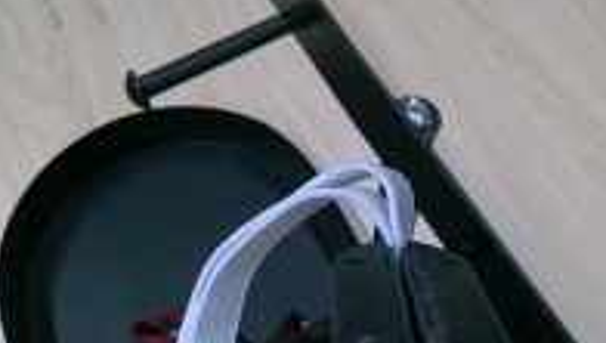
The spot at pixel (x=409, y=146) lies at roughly 11 cm from the camera.
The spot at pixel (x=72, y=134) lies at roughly 37 cm from the camera.
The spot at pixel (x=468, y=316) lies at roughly 8 cm from the camera.
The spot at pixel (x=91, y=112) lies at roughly 38 cm from the camera.
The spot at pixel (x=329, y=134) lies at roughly 36 cm from the camera.
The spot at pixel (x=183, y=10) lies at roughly 41 cm from the camera.
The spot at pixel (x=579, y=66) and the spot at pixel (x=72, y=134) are 28 cm apart.
